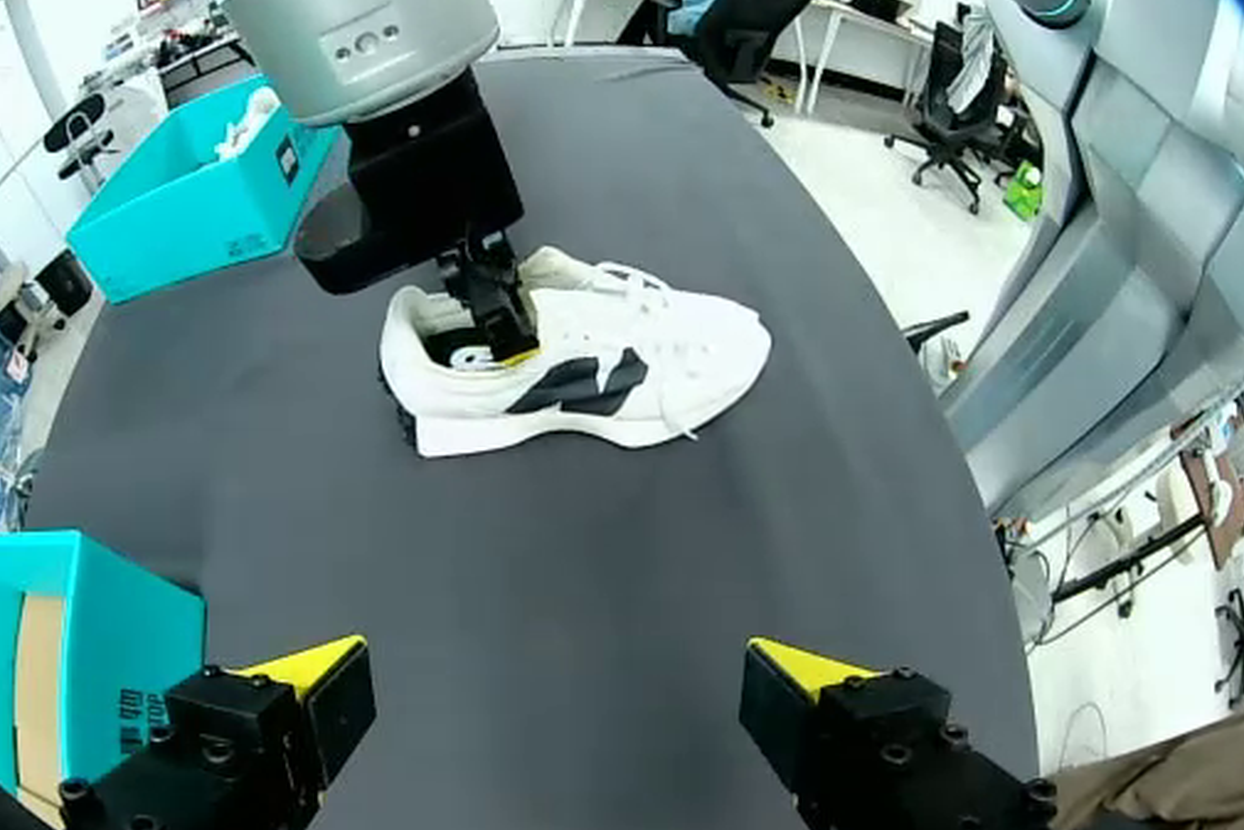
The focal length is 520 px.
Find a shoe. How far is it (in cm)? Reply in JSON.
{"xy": [639, 363], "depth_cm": 34.5}
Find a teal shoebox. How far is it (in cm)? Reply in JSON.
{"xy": [178, 215], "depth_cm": 42.6}
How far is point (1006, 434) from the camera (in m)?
0.554
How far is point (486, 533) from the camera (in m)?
0.352
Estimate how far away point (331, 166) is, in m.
0.611
